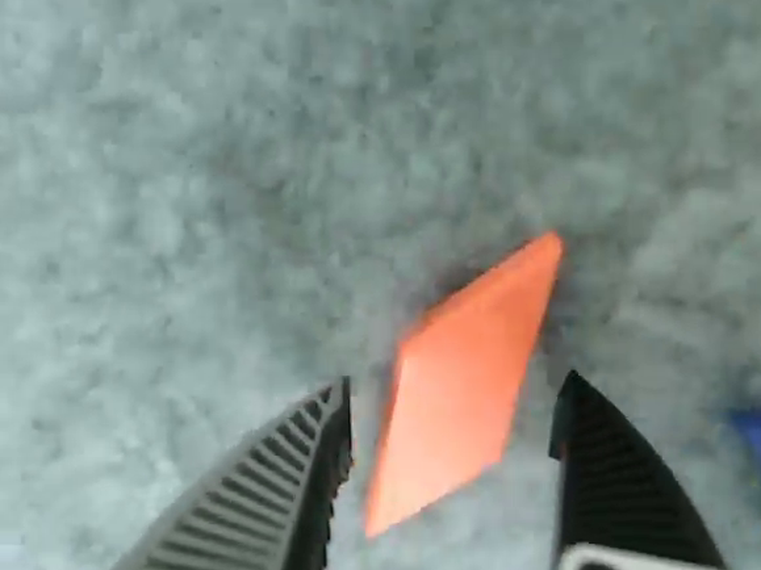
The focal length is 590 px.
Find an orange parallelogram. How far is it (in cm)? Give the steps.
Pixel: (461, 380)
Edges: (393, 364), (516, 401)
Apparent span = √((516 - 393)² + (401 - 364)²) = 128 px
True span ≈ 2.5 cm
Distance from the camera = focal length · true span / apparent span = 590 · 2.5 / 128 = 11.5 cm
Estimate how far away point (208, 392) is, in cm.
12.1
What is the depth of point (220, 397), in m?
0.12
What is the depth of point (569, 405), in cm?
11.2
